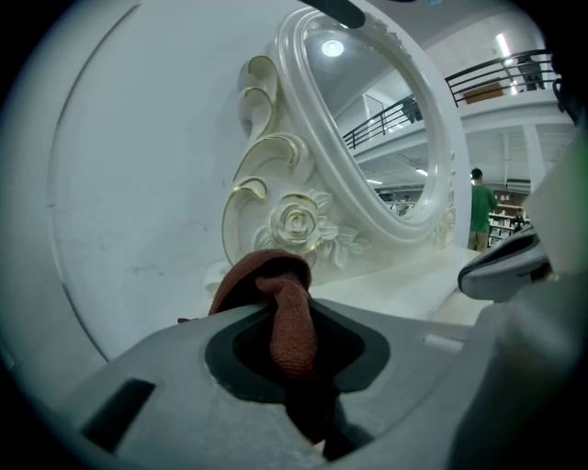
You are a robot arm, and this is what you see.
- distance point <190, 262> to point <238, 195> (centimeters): 13
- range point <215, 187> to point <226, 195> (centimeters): 2
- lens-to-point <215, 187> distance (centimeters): 17
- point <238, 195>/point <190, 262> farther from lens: point <190, 262>
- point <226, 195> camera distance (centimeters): 17
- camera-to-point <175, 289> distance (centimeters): 17
